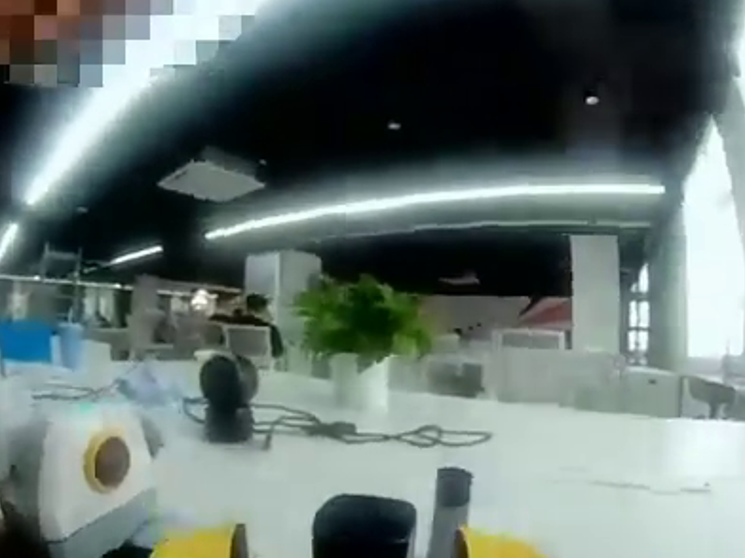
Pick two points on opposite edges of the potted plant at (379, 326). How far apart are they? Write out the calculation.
Real span ~ 25.0 cm
Edges: (327, 358), (419, 302)
Apparent span = sqrt((419 - 327)**2 + (358 - 302)**2) = 108 px
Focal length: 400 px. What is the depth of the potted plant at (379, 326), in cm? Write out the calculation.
Distance from the camera = focal length * real span / apparent span = 400 * 25.0 / 108 = 92.6 cm
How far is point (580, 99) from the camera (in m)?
2.210
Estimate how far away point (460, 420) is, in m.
0.877
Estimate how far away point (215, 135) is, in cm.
303.2
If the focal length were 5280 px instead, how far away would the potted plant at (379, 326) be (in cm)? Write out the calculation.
Distance from the camera = focal length * real span / apparent span = 5280 * 25.0 / 108 = 1222.2 cm
